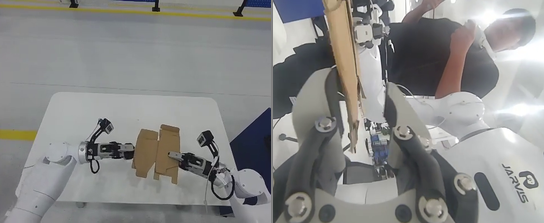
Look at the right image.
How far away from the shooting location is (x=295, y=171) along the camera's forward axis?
0.064 metres

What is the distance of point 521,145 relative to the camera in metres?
0.468

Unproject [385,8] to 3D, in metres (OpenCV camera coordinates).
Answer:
(-0.396, -1.927, 3.160)

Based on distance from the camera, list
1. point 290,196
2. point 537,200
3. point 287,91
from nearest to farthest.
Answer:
point 290,196
point 537,200
point 287,91

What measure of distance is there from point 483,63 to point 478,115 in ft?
1.628

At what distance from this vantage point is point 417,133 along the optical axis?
100mm

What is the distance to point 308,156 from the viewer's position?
0.071m

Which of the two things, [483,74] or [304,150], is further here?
[483,74]

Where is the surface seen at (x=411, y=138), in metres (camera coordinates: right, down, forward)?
(0.001, 0.013, 0.093)

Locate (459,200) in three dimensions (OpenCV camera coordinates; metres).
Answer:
(0.018, 0.033, 0.076)

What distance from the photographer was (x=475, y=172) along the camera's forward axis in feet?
1.396

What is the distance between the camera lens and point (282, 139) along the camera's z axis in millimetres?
1442

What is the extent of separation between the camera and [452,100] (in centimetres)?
59.8

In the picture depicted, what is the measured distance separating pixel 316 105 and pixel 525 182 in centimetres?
41.5

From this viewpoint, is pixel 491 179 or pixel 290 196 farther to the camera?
pixel 491 179

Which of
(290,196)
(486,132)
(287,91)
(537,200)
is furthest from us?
(287,91)

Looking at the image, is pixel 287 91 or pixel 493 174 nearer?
pixel 493 174

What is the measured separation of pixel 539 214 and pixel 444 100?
34.4cm

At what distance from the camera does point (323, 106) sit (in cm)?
9.8

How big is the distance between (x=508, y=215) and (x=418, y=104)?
1.148 ft

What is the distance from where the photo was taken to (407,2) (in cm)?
665.9

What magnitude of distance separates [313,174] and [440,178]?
1.95 inches
